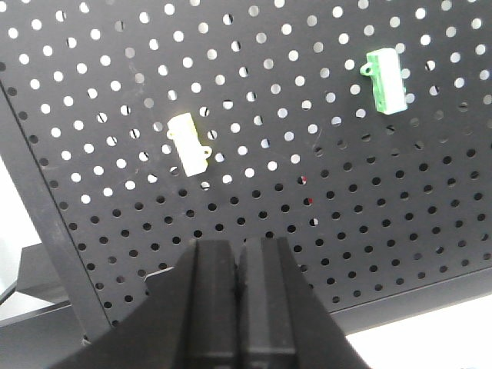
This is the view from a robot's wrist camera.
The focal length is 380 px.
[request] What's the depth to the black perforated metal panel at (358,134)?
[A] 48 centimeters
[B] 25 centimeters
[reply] B
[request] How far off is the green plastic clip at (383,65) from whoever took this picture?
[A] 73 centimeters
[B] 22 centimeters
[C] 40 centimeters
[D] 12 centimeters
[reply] B
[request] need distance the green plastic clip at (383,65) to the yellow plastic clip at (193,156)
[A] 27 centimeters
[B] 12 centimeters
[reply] B
